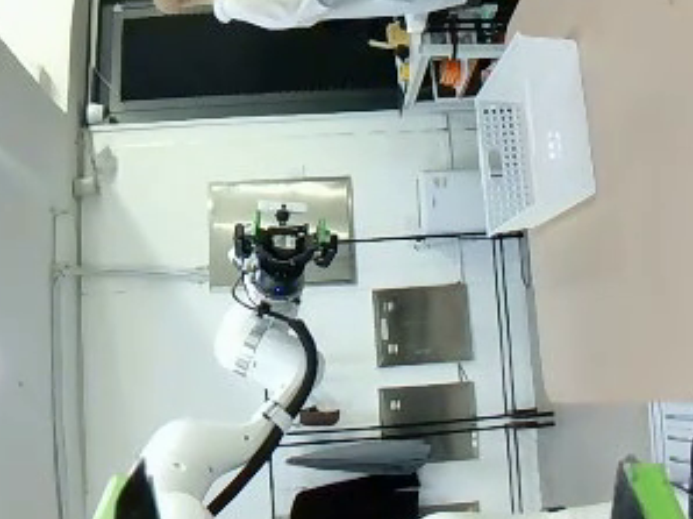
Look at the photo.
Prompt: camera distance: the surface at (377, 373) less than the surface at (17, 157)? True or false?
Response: false

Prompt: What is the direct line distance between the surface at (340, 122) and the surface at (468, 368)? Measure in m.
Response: 1.44 m

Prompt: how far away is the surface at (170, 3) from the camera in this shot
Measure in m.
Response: 2.68 m

